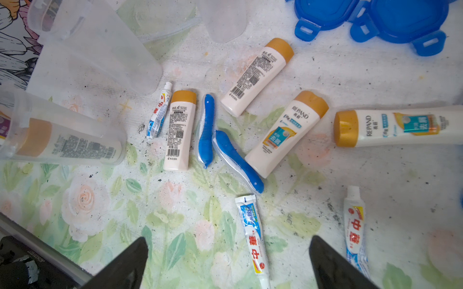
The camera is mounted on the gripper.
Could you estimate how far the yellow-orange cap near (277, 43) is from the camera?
22.9 centimetres
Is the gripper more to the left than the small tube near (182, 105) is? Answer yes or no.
No
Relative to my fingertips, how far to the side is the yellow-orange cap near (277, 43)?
6.9 centimetres to the right
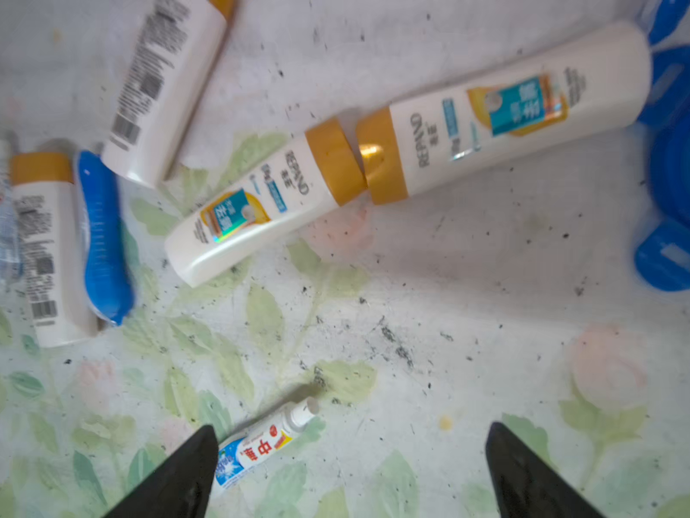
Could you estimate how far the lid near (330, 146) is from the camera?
14.6 centimetres
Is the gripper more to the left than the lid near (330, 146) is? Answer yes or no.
No
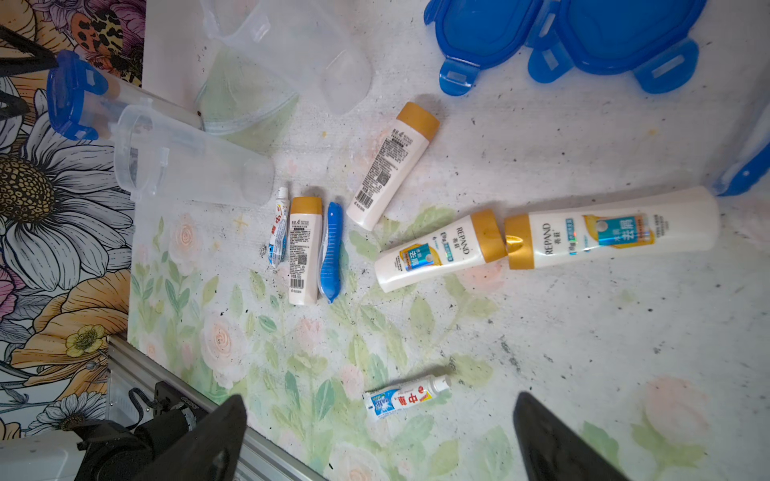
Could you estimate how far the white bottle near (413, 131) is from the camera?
25.2 centimetres
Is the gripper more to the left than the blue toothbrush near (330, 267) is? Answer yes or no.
No
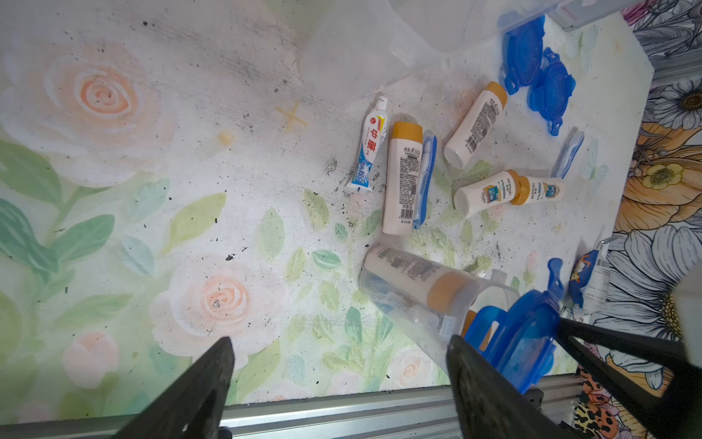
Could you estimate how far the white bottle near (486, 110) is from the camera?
31.6 centimetres
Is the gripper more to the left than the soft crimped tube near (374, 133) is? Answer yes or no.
Yes
